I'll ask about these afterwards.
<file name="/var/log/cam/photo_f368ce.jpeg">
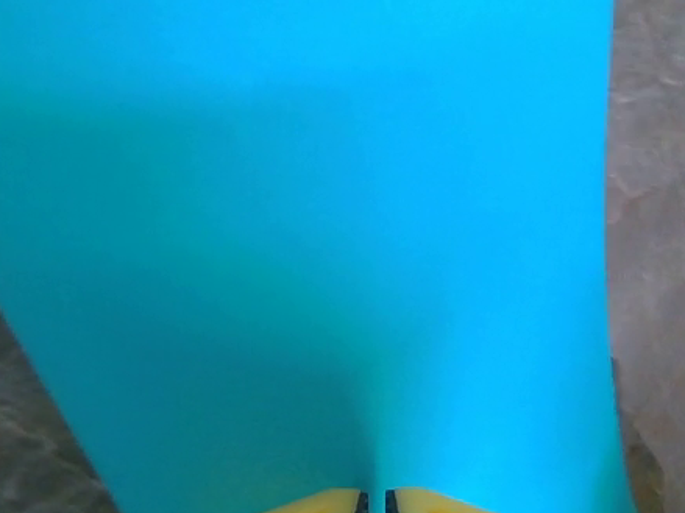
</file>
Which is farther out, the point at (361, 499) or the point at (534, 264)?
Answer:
The point at (534, 264)
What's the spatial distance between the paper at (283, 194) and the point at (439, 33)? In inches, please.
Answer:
1.5 inches
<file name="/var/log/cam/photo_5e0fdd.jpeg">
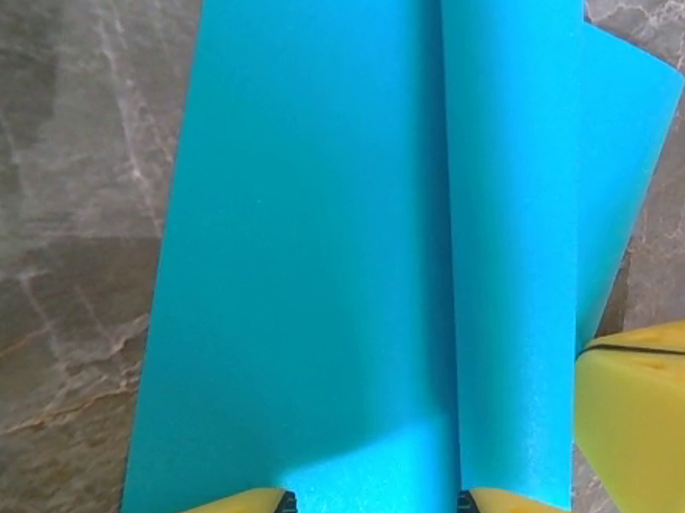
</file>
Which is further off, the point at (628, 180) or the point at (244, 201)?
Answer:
The point at (628, 180)
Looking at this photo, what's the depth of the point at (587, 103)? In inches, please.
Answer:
4.1 inches
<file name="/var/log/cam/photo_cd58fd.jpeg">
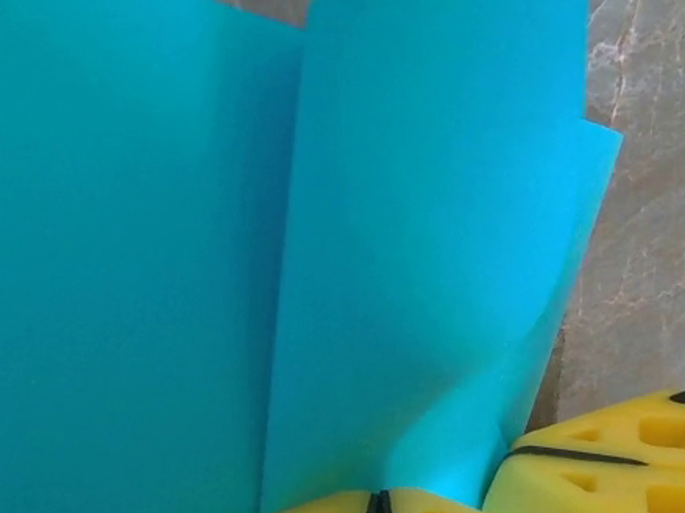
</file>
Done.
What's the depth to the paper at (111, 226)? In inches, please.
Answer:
2.3 inches
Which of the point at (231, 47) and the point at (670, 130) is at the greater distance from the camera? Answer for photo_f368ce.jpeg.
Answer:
The point at (670, 130)
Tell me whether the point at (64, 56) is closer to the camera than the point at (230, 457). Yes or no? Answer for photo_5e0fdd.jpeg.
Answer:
Yes
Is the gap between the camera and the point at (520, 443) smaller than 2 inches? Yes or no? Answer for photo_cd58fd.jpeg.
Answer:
No
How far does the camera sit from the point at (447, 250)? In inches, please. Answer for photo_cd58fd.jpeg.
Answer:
3.1 inches
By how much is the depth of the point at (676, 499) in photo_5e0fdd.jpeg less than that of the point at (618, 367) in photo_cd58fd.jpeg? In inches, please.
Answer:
1.2 inches
